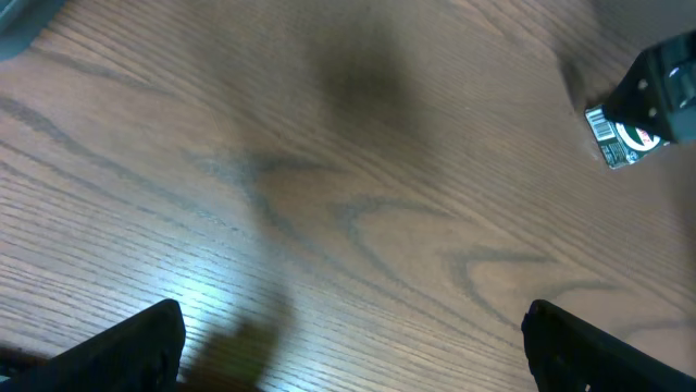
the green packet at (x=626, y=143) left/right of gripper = Right
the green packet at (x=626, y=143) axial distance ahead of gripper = 25 cm
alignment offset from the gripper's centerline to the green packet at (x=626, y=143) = Right 27 cm and down 3 cm
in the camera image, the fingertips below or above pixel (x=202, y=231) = Below
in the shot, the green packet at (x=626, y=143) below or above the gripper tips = Above
